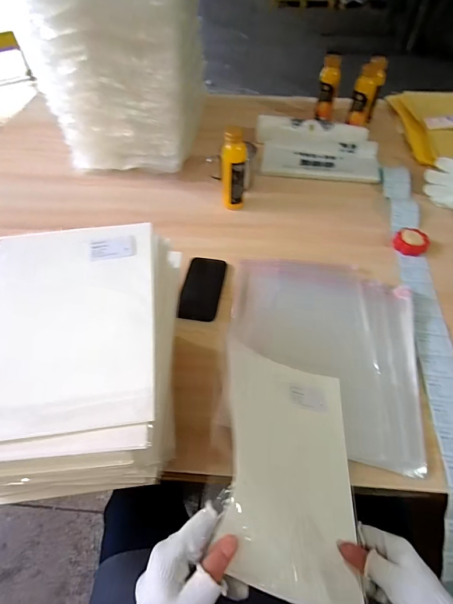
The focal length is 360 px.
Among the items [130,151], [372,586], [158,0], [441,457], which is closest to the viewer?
[372,586]

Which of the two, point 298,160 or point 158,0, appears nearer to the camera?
point 158,0

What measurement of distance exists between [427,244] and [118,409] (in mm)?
677

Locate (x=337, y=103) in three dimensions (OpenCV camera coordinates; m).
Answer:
(0.324, -0.579, 1.039)

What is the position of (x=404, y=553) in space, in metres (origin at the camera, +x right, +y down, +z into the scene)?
(0.198, 0.280, 0.397)

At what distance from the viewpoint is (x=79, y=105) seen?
773mm

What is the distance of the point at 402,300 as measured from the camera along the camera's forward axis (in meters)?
0.639

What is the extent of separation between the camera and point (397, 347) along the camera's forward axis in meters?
0.587

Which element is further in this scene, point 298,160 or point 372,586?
point 298,160

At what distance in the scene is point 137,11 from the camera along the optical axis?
61.3cm

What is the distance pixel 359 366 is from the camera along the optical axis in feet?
1.881

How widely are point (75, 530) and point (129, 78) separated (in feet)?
4.129

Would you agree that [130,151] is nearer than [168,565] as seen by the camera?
No

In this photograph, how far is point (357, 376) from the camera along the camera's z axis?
1.851 ft

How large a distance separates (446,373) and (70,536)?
1.160 m

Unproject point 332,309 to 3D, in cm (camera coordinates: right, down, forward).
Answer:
(19.5, 1.4, 65.1)

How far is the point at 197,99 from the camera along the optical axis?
3.097 ft

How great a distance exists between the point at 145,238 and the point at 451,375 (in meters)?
0.514

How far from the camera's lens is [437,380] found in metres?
0.564

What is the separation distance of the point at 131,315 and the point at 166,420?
14.7 centimetres

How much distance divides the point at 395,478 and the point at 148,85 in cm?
82.1

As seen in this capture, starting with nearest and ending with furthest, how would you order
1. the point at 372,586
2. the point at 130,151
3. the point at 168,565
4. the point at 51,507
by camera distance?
the point at 168,565 < the point at 372,586 < the point at 130,151 < the point at 51,507

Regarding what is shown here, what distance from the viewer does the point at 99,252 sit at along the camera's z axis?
470 millimetres
